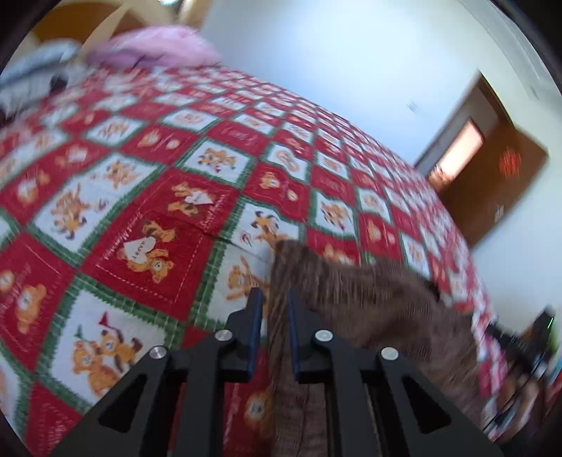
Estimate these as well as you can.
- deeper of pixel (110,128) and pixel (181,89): pixel (181,89)
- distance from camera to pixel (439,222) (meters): 0.603
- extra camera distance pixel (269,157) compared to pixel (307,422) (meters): 0.232
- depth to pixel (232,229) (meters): 0.206
